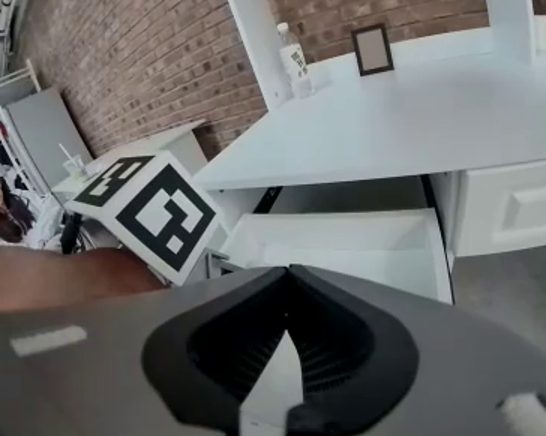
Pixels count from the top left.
the spot at pixel <447, 38> depth estimate (centimetres): 40.2
the spot at pixel <339, 95> camera range (centimetres): 48.4
Distance (the spot at pixel <339, 95>, the spot at pixel <414, 244>) (centimetres): 38.7
larger camera distance the spot at pixel <414, 244> or the spot at pixel <279, 23>: spot at pixel <279, 23>
depth of the spot at pixel <242, 21> (centimetres): 42.6
